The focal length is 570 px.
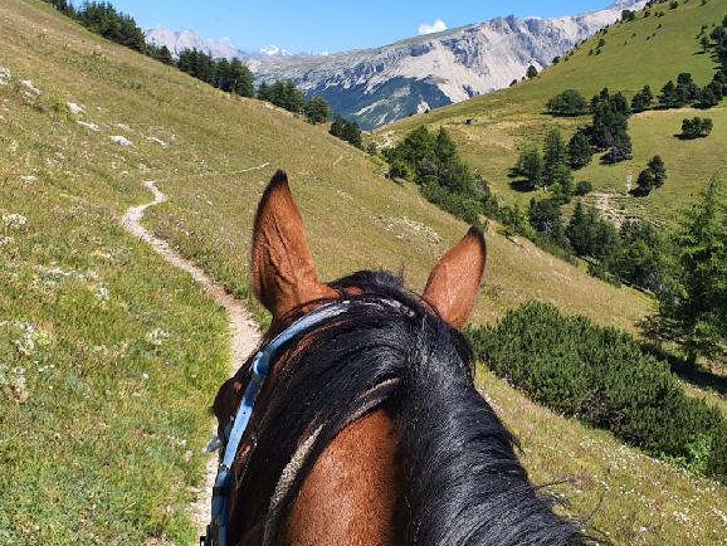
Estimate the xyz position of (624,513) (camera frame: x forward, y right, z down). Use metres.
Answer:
(10.26, 4.72, 4.30)

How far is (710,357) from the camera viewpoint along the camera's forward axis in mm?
34836

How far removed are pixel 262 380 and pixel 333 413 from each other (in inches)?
23.3

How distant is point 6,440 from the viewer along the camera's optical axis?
620cm

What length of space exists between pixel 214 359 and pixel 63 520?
541 centimetres

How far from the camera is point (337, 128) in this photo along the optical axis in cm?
6749

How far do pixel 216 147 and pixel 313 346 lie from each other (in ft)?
123

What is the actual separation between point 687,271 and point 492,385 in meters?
24.6

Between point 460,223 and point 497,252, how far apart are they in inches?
245

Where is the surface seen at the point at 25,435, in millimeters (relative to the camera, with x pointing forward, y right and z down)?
(6456, -3486, 1658)

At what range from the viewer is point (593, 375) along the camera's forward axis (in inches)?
704

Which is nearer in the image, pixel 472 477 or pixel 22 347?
pixel 472 477

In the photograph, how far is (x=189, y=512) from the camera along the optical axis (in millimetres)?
6972

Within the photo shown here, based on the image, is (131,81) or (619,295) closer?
(131,81)

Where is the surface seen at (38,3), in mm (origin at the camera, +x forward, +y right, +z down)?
(73585, -41419, -34775)

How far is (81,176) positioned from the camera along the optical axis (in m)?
19.2

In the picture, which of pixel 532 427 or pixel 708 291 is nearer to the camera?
pixel 532 427

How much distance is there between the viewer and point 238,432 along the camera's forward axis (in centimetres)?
234

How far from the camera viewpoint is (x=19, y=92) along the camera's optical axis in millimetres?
25986

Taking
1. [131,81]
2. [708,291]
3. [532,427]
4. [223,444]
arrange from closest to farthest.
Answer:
[223,444], [532,427], [708,291], [131,81]

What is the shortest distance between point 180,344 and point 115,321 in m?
1.23

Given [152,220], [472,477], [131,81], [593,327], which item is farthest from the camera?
[131,81]

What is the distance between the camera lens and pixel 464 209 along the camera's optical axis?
53.6 meters
